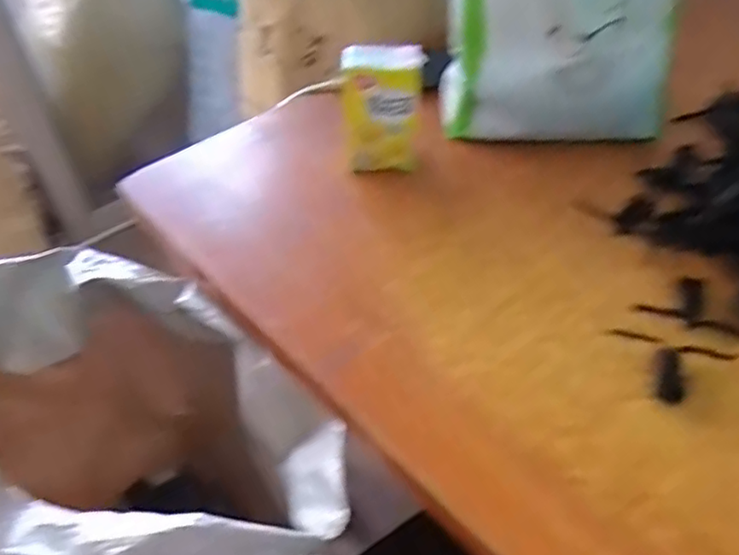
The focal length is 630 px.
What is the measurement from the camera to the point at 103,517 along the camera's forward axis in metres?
0.443

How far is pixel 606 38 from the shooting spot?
52.0cm

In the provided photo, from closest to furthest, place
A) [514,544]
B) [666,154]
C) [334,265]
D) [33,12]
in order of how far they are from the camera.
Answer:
1. [514,544]
2. [334,265]
3. [666,154]
4. [33,12]

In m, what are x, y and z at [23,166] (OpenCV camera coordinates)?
(-0.673, -0.215, 1.228)

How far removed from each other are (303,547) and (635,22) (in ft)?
1.586

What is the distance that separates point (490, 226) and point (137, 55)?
0.949 m

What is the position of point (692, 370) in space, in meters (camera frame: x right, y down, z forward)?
(0.224, 0.064, 0.438)

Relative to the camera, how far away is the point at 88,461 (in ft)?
2.593

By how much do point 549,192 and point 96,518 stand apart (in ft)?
1.487

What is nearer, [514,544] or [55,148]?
[514,544]

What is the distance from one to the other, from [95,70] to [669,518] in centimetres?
120.0

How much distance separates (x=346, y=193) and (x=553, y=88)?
20.6 cm

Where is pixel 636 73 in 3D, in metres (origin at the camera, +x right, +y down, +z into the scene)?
(0.234, -0.179, 0.554)

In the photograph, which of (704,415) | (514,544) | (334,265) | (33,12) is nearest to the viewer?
(514,544)

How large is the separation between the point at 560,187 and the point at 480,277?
134mm

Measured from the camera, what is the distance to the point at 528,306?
19.34 inches

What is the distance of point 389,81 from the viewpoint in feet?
1.802

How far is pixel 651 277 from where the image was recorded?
50.1 cm

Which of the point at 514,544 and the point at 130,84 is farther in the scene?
the point at 130,84

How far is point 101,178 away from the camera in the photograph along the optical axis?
1337 mm

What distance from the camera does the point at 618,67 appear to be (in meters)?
0.545

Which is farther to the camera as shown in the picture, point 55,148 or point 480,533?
point 55,148

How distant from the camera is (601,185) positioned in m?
0.570
